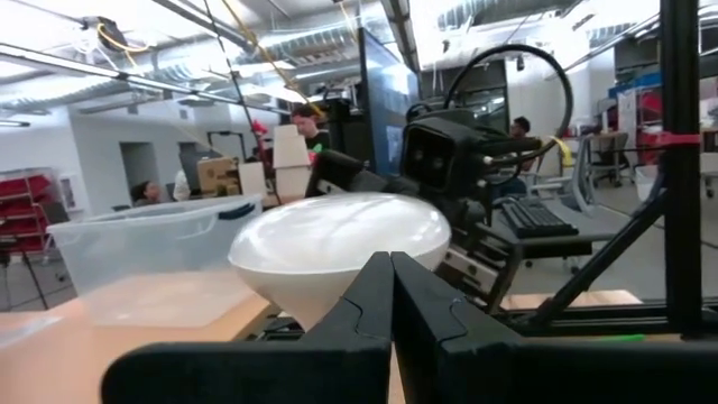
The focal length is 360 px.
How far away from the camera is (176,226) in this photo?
28.04 inches

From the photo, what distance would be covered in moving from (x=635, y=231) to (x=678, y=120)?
0.581ft

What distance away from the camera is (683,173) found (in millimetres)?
521

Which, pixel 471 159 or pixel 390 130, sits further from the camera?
pixel 390 130

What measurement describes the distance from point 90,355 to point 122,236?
227 mm

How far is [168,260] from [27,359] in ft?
1.011

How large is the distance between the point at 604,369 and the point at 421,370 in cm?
4.3

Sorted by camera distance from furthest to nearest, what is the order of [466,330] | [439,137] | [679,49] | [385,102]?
[385,102] → [679,49] → [439,137] → [466,330]

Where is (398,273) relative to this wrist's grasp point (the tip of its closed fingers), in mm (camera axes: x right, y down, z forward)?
(-1, -3, -22)

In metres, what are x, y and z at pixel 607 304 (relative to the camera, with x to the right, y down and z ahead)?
(0.456, 0.185, 0.666)

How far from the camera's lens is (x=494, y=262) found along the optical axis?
0.896 feet

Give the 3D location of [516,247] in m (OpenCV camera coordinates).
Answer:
(0.114, 0.031, 0.266)

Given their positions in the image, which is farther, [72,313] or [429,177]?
[72,313]

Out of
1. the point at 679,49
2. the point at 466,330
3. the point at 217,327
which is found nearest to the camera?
the point at 466,330

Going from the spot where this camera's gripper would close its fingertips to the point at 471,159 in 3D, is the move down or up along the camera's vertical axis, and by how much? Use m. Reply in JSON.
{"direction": "up", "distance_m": 0.057}

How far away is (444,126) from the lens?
0.304 m

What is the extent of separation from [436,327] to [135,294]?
86.7 cm

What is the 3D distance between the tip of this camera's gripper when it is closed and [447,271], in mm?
197

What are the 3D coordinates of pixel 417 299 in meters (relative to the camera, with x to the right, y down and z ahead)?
(0.012, 0.019, 0.075)

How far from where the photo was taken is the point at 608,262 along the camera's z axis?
0.582 metres

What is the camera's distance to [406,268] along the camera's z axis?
9.0 cm

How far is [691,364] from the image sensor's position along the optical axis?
0.036 meters

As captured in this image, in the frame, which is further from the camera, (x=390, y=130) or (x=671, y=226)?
(x=390, y=130)

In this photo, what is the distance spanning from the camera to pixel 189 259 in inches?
28.41

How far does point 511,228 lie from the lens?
108.4cm

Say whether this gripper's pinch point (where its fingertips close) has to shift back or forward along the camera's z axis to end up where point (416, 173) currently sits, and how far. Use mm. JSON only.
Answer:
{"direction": "forward", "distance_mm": 212}

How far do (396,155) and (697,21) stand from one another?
68.3 cm
